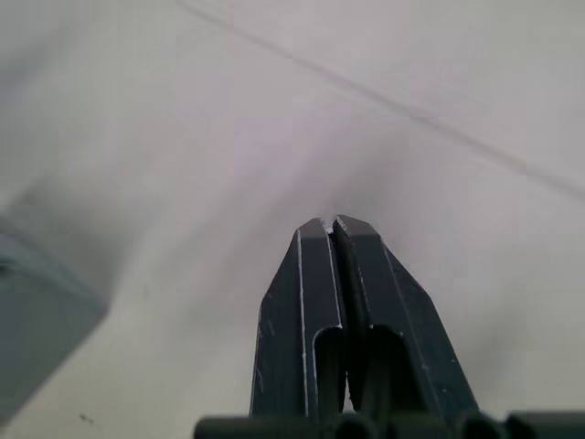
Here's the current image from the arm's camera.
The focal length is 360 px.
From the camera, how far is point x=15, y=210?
7.5in or so.
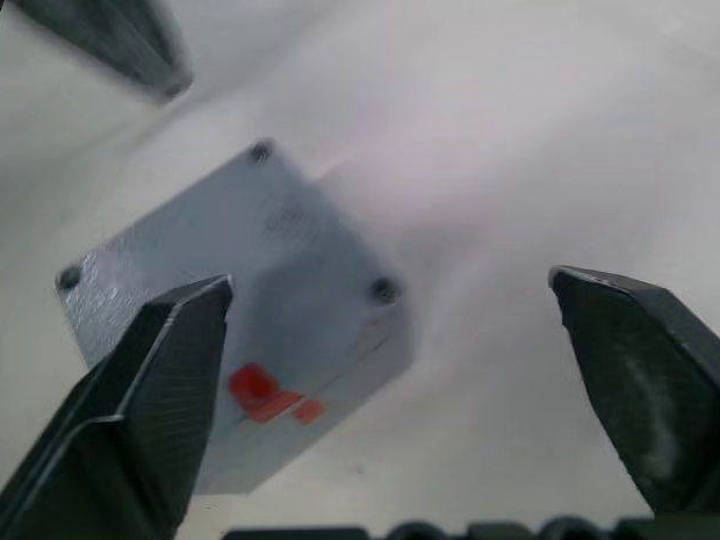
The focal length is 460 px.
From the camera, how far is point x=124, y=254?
5.1in or so.
